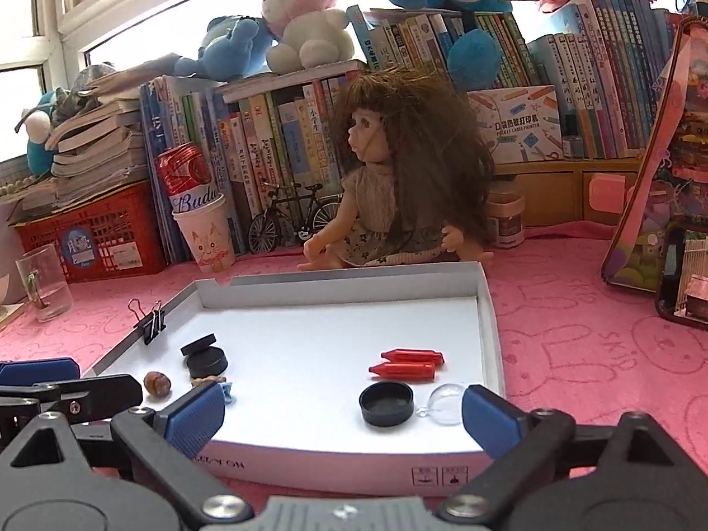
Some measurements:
Query: Width across the black cap at <386, 404>, please. (Unit: millimeters)
Result: 34 millimetres
